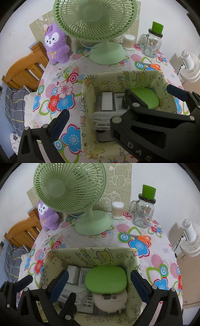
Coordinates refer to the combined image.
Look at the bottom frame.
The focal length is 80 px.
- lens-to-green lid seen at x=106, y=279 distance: 0.157 m
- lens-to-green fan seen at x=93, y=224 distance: 0.305 m
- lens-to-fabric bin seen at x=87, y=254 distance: 0.156 m
